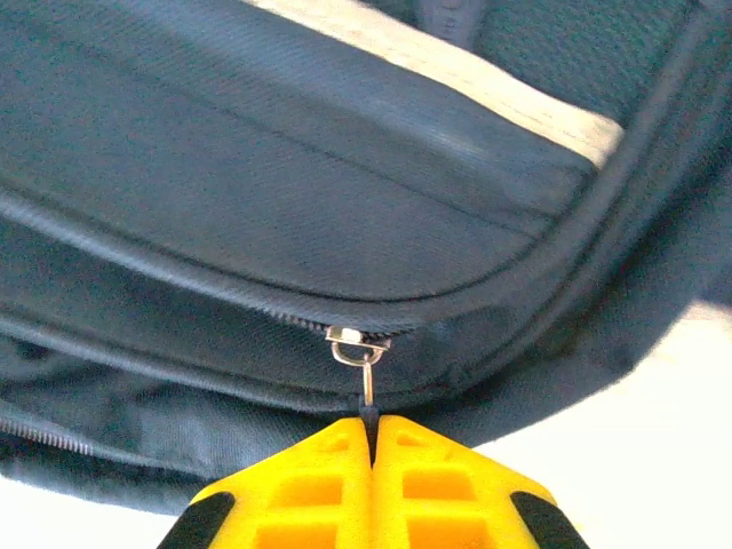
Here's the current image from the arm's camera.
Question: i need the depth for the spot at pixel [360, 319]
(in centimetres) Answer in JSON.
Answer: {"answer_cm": 10.1}

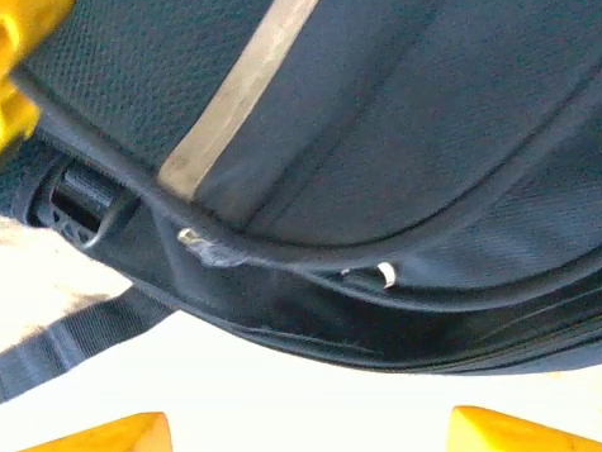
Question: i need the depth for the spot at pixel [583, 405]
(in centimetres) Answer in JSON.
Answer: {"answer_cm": 19.1}

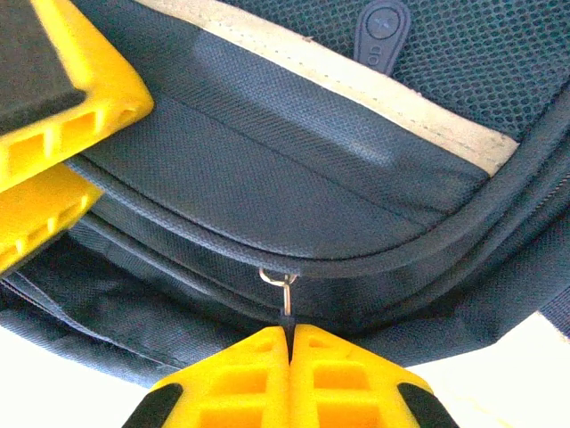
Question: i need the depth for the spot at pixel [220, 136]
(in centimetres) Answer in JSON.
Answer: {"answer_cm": 10.0}

